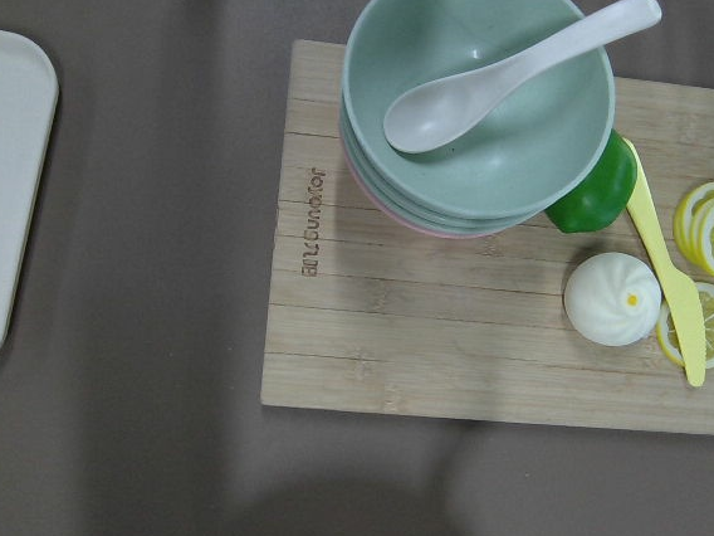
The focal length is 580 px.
**Question:** What's the depth to the surface at (631, 204)?
[A] 386 mm
[B] 643 mm
**Answer:** [A]

**Question:** The surface at (411, 412) is how far from the camera?
[A] 374 mm
[B] 97 mm
[C] 191 mm
**Answer:** [A]

**Question:** Range to the surface at (307, 244)?
[A] 374 mm
[B] 190 mm
[C] 737 mm
**Answer:** [A]

**Question:** Where along the depth axis is the surface at (99, 84), counting from the camera?
[A] 539 mm
[B] 383 mm
[C] 193 mm
[D] 271 mm
**Answer:** [B]

**Question:** Give me the depth of the surface at (275, 284).
[A] 234 mm
[B] 147 mm
[C] 371 mm
**Answer:** [C]

**Question:** Need depth of the surface at (265, 94) from the camera.
[A] 87 mm
[B] 390 mm
[C] 185 mm
**Answer:** [B]

